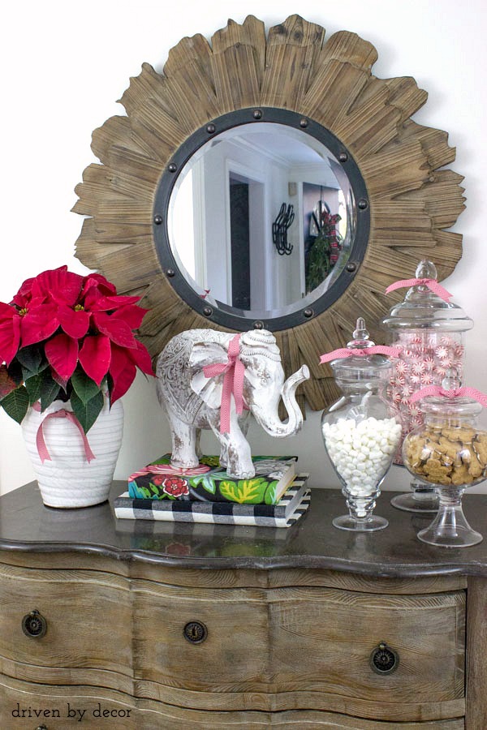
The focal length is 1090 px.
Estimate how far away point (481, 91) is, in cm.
177.7
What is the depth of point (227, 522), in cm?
164.9
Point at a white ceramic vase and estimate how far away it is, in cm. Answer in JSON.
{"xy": [72, 455], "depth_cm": 174.3}
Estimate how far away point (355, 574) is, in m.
1.505
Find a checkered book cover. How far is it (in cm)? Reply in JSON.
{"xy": [221, 509], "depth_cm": 164.9}
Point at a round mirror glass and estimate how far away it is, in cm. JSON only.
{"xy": [261, 221], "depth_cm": 183.5}
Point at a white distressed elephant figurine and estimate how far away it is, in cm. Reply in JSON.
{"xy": [224, 392], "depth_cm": 168.3}
